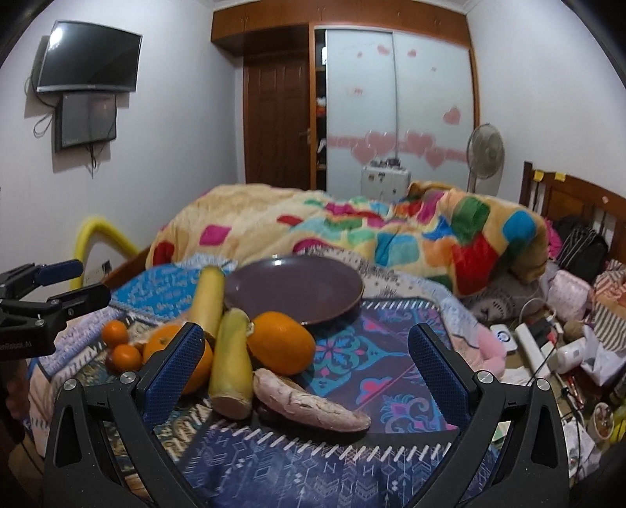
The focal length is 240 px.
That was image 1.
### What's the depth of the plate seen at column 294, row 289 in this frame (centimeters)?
I'd estimate 34 cm.

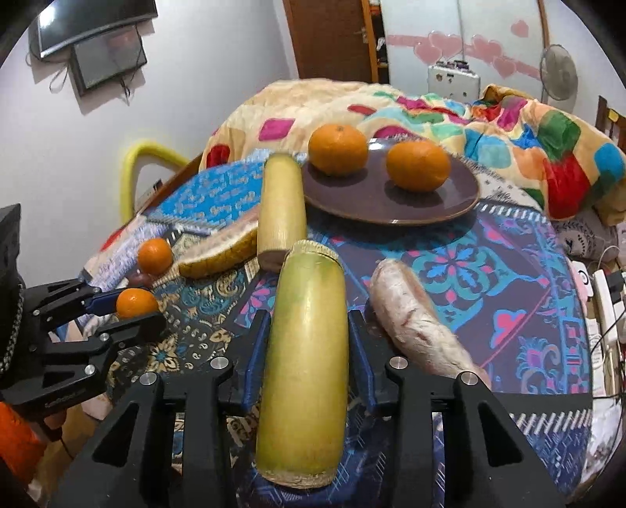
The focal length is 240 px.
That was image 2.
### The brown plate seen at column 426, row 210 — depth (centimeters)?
Somewhere near 19 cm.

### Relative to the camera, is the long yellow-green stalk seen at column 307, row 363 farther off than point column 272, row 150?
no

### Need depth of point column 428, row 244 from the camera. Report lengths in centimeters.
It's 17 cm away.

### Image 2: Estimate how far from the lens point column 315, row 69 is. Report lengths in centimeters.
I'd say 205 cm.

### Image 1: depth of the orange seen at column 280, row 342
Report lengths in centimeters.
That's 19 cm.

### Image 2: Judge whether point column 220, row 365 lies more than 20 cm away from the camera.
no

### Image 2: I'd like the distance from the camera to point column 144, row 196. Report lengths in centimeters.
That's 108 cm.

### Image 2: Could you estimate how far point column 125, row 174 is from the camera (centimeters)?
Its depth is about 90 cm.

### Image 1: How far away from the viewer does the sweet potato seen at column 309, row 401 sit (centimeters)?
I'd say 14 cm.

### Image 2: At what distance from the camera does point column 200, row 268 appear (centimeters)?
Roughly 18 cm from the viewpoint.

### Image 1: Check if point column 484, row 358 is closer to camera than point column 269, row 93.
yes

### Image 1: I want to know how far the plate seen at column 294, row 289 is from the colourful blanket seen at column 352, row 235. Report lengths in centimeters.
That's roughly 36 cm.

